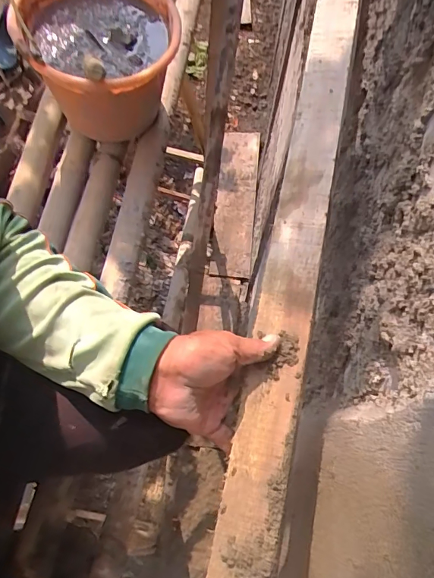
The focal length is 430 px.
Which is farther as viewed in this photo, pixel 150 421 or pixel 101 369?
pixel 150 421

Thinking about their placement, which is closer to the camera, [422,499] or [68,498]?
[422,499]

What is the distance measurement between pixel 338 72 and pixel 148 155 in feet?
1.711

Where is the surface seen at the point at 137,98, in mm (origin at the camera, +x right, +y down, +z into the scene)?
(-158, -378, 859)

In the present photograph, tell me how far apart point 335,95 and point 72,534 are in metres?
0.846

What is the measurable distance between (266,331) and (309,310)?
4.8 centimetres

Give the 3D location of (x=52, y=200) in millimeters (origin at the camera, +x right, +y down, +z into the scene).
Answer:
(-347, -187, 913)

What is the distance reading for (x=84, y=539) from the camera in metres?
0.791

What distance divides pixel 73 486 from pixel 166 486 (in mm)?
1308

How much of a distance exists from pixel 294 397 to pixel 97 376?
0.589 ft

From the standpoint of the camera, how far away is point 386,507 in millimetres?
324

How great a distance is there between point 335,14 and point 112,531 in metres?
0.919

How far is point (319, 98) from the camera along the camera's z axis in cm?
53.0

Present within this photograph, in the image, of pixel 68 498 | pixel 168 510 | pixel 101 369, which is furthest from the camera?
pixel 168 510

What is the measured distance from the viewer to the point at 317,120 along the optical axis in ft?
1.698

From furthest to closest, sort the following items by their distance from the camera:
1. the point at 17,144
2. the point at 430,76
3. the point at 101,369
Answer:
the point at 17,144
the point at 430,76
the point at 101,369

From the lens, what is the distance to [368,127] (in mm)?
558

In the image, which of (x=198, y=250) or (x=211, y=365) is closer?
(x=211, y=365)

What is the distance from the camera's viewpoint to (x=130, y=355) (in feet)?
1.153

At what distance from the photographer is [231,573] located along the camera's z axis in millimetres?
359

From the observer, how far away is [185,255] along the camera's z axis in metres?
1.684

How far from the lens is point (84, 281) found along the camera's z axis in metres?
0.415

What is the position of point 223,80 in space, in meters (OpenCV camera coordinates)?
(0.022, -0.724, 1.500)
